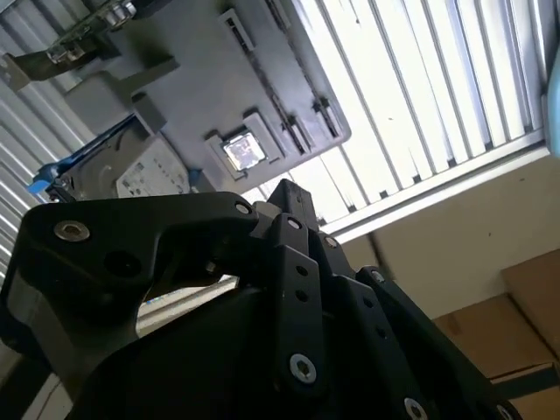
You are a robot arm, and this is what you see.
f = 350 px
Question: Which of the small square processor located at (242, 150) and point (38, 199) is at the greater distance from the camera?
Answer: point (38, 199)

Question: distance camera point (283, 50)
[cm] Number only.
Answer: 31.3

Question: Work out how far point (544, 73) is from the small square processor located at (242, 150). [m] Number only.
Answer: 0.300

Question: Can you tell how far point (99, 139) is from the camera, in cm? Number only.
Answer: 27.1

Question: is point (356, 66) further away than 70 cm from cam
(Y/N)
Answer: N

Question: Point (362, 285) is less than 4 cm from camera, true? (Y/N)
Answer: N

